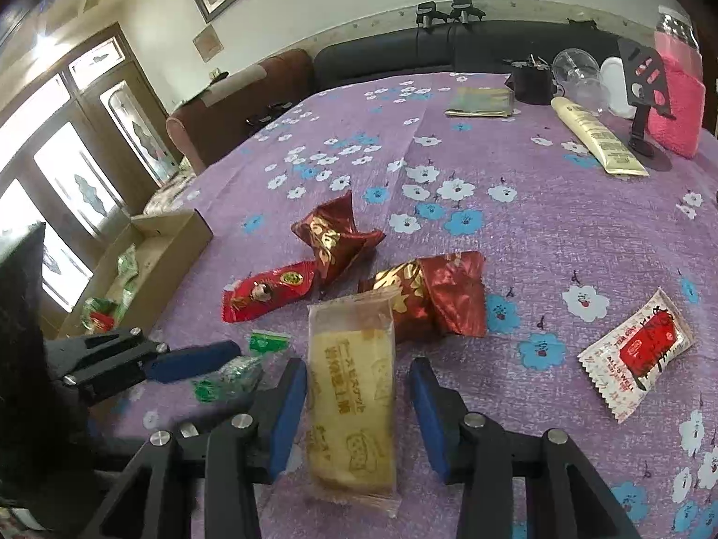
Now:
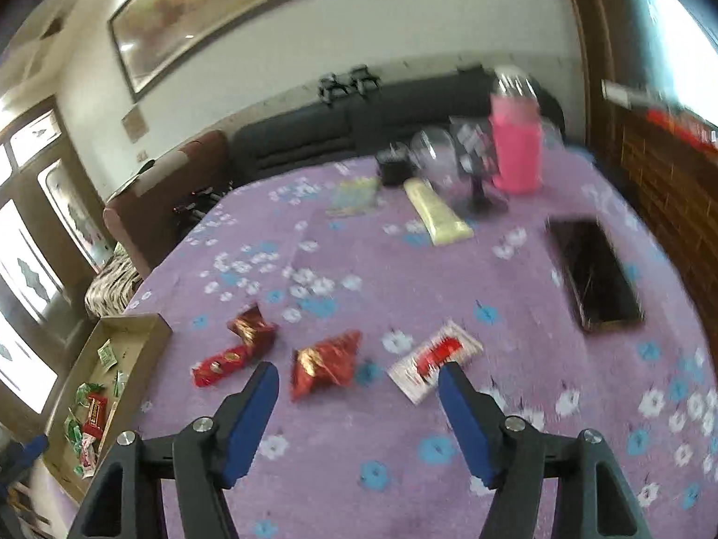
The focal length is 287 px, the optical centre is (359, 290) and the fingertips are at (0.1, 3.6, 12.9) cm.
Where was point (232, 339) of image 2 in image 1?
[298, 248]
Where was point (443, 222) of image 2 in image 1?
[614, 149]
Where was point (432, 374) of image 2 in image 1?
[649, 374]
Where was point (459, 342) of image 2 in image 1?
[674, 326]
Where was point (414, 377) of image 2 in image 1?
[622, 375]
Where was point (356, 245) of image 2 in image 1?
[498, 149]
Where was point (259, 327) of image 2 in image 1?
[347, 233]
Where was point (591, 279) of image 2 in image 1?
out of view
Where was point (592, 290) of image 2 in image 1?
out of view
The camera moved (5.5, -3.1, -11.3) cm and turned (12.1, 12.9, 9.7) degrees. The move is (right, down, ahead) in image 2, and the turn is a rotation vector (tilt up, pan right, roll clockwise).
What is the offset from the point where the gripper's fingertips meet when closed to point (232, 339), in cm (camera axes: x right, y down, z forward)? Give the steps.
In image 1: (298, 248)
Lens distortion: too large to triangulate
Estimated depth ~ 30.2 cm
Right of the camera ~ -14.5 cm
Down from the camera ~ 5.6 cm
From the fingertips = (right, down, depth) - fingertips = (-14.5, 5.6, 30.2) - (0.1, 3.6, 12.9) = (-14.6, 2.0, 17.3) cm
Would the fingertips close on that exact spot? no
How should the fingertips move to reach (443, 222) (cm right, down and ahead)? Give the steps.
In image 1: (614, 149)
Lens distortion: too large to triangulate
Estimated depth ~ 32.7 cm
Right of the camera ~ 10.1 cm
Down from the camera ~ -8.1 cm
From the fingertips = (right, down, depth) - fingertips = (10.1, -8.1, 32.7) - (0.1, 3.6, 12.9) = (10.0, -11.7, 19.8) cm
Would the fingertips close on that exact spot? no
